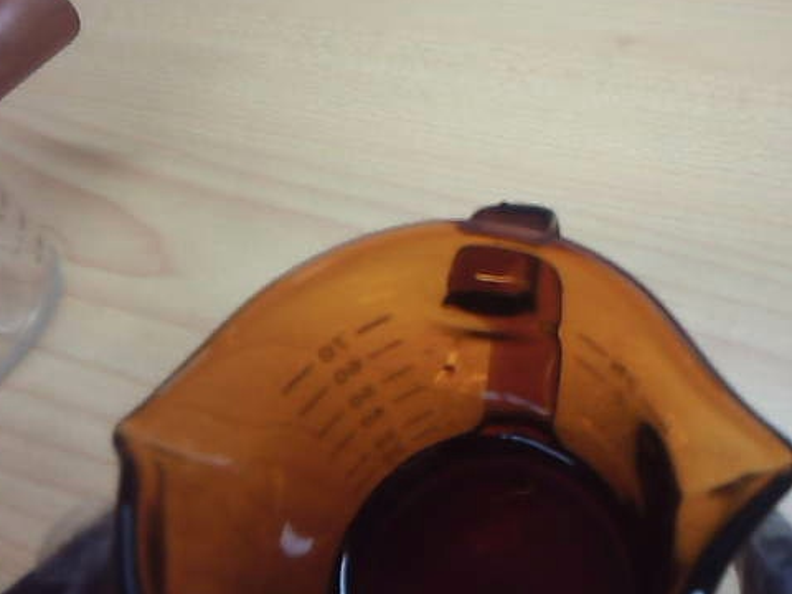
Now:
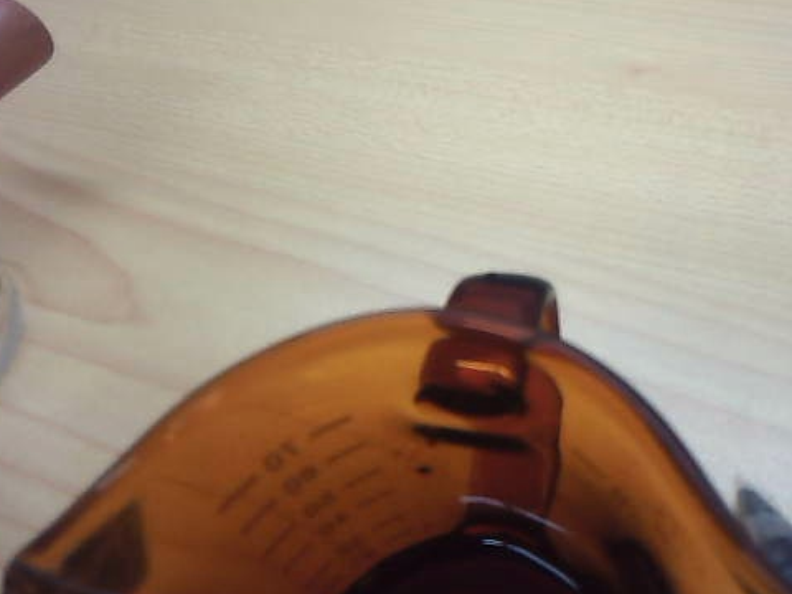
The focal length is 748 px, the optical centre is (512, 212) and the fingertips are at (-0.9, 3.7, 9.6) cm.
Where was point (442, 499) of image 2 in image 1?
[464, 396]
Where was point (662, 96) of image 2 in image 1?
[648, 64]
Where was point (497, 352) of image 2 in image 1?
[512, 256]
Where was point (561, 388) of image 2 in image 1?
[568, 284]
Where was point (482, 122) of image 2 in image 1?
[482, 91]
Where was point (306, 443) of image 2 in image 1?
[352, 338]
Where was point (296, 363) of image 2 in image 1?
[342, 266]
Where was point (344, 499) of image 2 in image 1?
[382, 392]
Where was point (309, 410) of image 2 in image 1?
[354, 308]
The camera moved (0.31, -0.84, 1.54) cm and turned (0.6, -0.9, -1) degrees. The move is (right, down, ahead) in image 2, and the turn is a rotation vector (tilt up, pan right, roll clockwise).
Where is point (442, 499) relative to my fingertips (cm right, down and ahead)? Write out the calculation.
Match in image 1: (464, 396)
Lens distortion: small
Without the rotation = (464, 396) rotated by (-0.6, 0.9, 1) degrees = (472, 403)
Shift in y = 403 - 499 = -96 px
Pixels from centre = 403 - 212 = 191 px
Depth = (focal length · move down - pixels from centre · move ahead) / shift = (748 · (-0.84) - 191 · 1.54) / (-96) = (-628.32 - 294.14) / (-96) = -922.46 / (-96) = 9.6 cm
Right of the camera = (x - centre x) · depth / focal length = (442 - 512) · 9.6 / 748 = -0.9 cm
Down from the camera = (y - centre y) · depth / focal length = (499 - 212) · 9.6 / 748 = 3.7 cm
From the fingertips = (right, down, depth) - fingertips = (-0.9, 3.7, 9.6) - (-0.9, 3.7, 9.6) = (0.0, 0.0, 0.0) cm
Between the fingers? yes
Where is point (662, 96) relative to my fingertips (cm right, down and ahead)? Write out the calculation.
Match in image 1: (648, 64)
Lens distortion: small
Without the rotation = (648, 64) rotated by (-0.6, 0.9, 1) degrees = (662, 74)
Shift in y = 74 - 96 = -22 px
Pixels from centre = 74 - 212 = -138 px
Depth = (focal length · move down - pixels from centre · move ahead) / shift = (748 · (-0.84) - (-138) · 1.54) / (-22) = (-628.32 - (-212.52)) / (-22) = -415.8 / (-22) = 18.9 cm
Right of the camera = (x - centre x) · depth / focal length = (662 - 512) · 18.9 / 748 = 3.8 cm
Down from the camera = (y - centre y) · depth / focal length = (96 - 212) · 18.9 / 748 = -2.9 cm
From the fingertips = (right, down, depth) - fingertips = (3.8, -2.9, 18.9) - (-0.9, 3.7, 9.6) = (4.7, -6.6, 9.3) cm
Between the fingers? no
